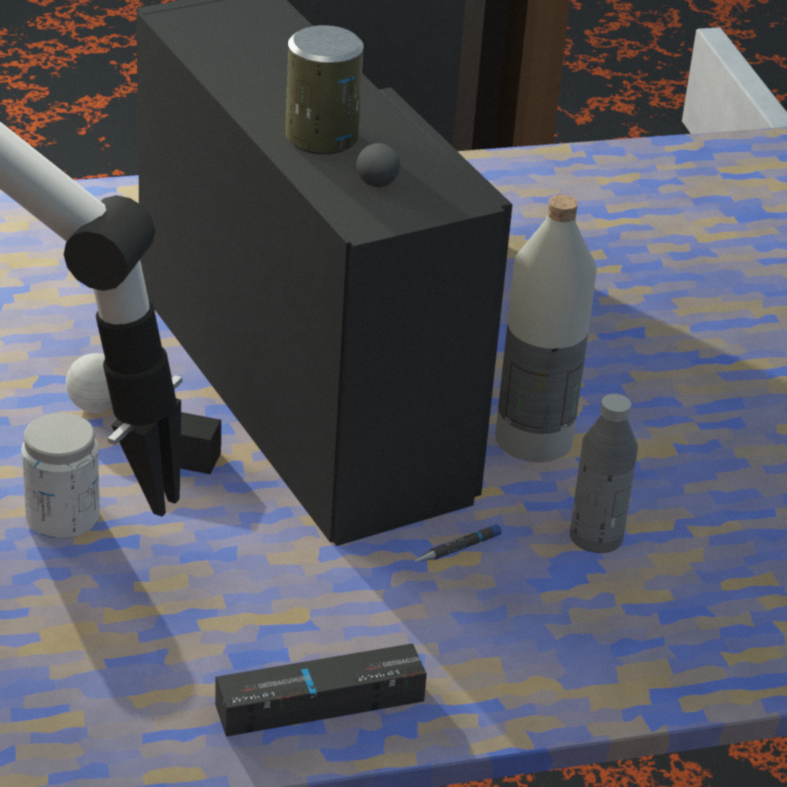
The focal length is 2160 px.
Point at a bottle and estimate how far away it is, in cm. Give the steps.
Location: (604, 478)
Edge pixels: (579, 469), (632, 477)
Apparent span = sqrt((632 - 579)^2 + (477 - 469)^2) = 54 px
True span ≈ 5.6 cm
Depth = focal length * true span / apparent span = 2160 * 5.6 / 54 = 224.0 cm
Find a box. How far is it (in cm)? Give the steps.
Location: (319, 689)
Edge pixels: (216, 707), (425, 671)
Apparent span = sqrt((425 - 216)^2 + (707 - 671)^2) = 212 px
True span ≈ 20.1 cm
Depth = focal length * true span / apparent span = 2160 * 20.1 / 212 = 204.8 cm
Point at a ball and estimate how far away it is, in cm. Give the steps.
Location: (89, 384)
Edge pixels: (82, 356), (91, 412)
Apparent span = sqrt((91 - 82)^2 + (412 - 356)^2) = 57 px
True span ≈ 6.3 cm
Depth = focal length * true span / apparent span = 2160 * 6.3 / 57 = 238.7 cm
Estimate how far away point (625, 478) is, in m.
2.223
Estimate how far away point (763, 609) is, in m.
2.219
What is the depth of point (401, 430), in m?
2.209
